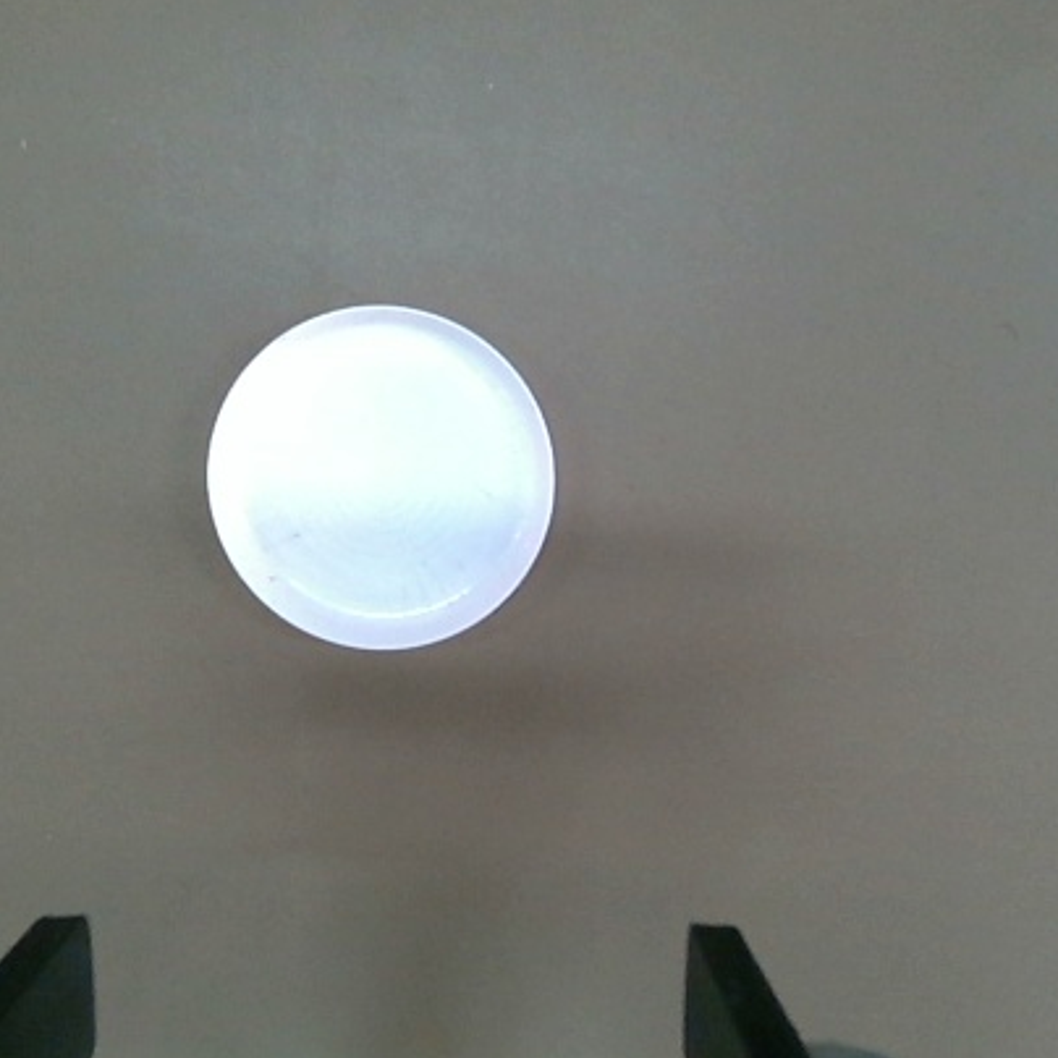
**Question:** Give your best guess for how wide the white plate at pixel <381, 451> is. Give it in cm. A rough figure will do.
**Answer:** 18 cm

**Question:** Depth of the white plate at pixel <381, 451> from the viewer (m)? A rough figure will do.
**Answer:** 0.55 m

